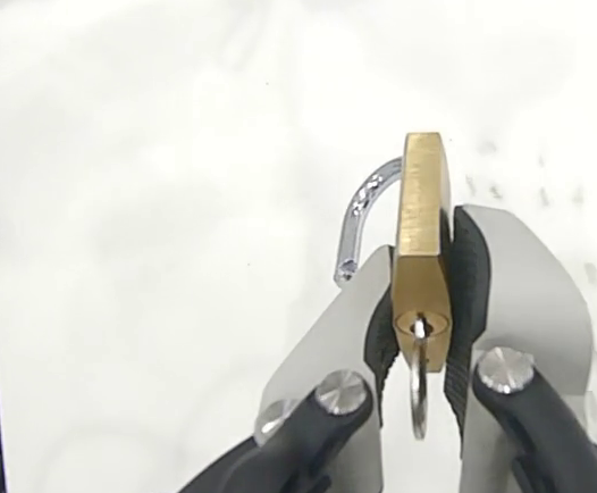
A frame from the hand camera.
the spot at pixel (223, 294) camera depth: 23.3 centimetres
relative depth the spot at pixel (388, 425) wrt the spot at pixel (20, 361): -7.9 centimetres
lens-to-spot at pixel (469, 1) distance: 23.4 centimetres
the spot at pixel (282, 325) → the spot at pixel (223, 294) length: 3.1 centimetres
